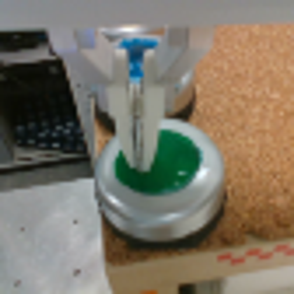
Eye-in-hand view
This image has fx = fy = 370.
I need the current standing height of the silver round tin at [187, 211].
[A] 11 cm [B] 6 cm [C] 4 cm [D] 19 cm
C
